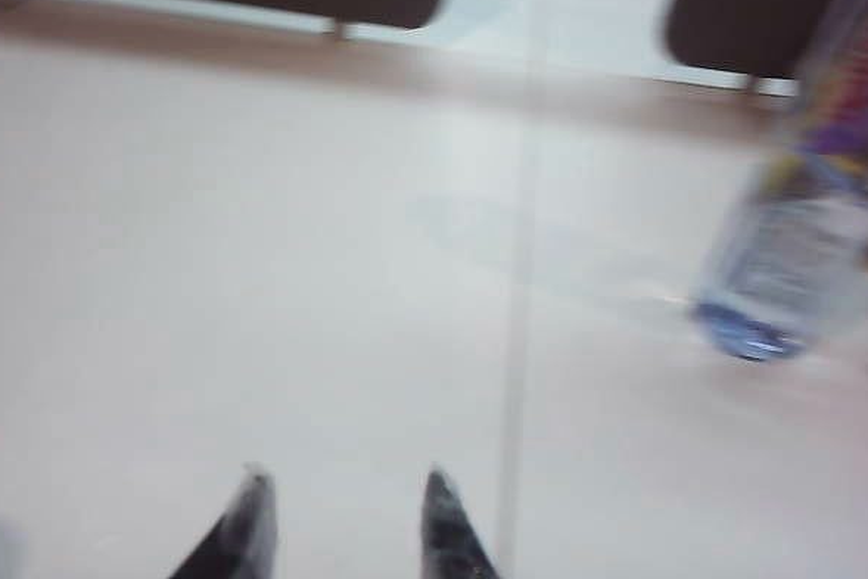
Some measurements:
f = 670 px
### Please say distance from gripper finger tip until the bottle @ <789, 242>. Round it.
12 inches.

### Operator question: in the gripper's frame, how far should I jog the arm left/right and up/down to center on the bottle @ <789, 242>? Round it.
Right: 7 inches, then down: 4 inches.

